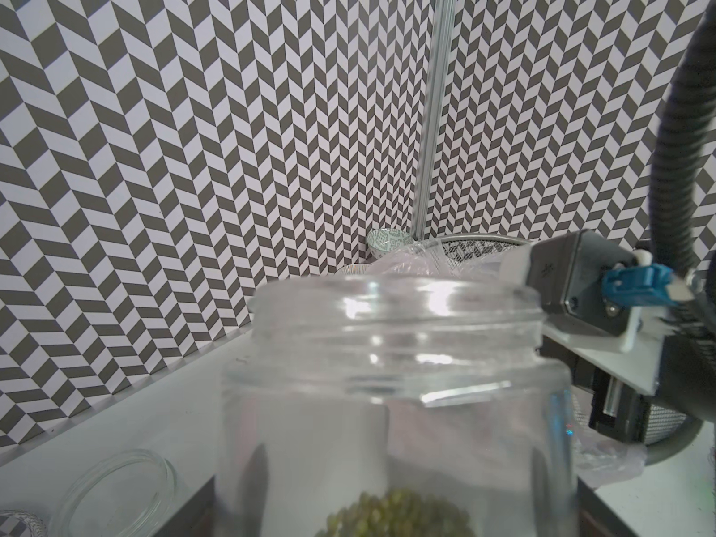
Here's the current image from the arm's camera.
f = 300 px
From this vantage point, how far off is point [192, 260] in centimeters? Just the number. 45
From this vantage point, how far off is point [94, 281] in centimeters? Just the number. 38
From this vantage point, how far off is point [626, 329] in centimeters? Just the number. 11
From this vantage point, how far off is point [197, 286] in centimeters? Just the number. 47
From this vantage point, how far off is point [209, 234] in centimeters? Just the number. 46
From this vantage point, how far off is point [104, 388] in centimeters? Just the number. 43
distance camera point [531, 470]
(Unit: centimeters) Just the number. 6
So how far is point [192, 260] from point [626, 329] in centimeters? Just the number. 49
